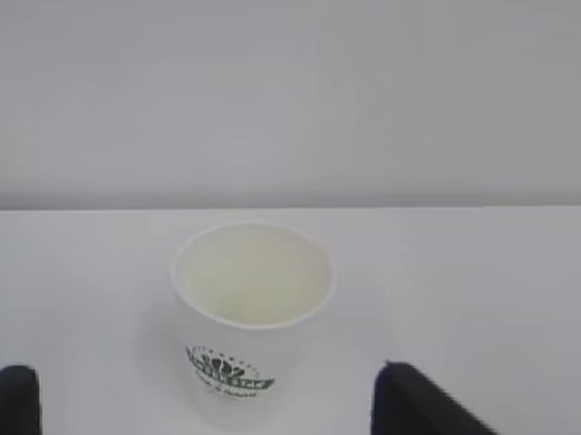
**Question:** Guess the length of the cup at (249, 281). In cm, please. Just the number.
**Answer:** 12.7

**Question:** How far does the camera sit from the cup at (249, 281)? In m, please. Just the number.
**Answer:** 0.448

